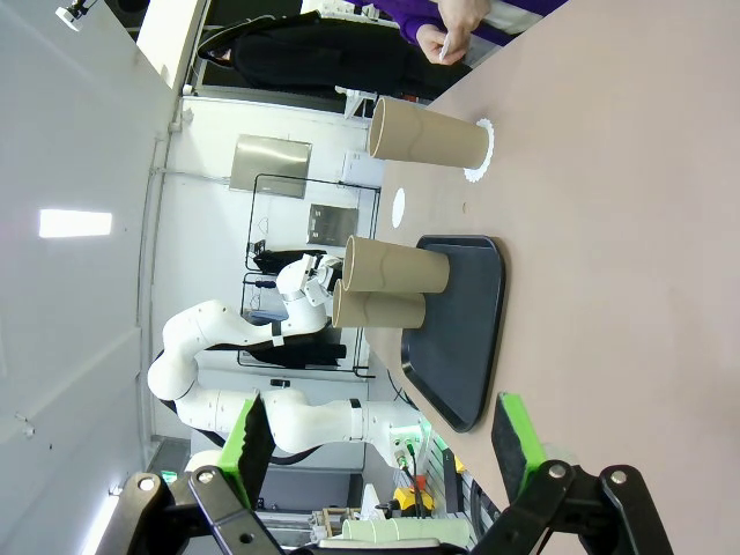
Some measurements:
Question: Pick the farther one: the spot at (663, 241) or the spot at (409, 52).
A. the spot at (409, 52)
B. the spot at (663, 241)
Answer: A

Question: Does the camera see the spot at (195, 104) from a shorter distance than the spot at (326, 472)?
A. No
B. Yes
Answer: B

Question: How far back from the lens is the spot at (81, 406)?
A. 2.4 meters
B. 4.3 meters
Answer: A

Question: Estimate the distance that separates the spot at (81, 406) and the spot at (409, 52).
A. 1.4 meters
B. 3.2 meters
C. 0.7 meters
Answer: B

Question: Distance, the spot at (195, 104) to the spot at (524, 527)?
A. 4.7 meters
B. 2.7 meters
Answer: A

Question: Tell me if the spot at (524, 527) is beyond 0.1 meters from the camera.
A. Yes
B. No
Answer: B

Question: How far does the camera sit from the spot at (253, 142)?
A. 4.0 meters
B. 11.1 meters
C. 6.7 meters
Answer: A

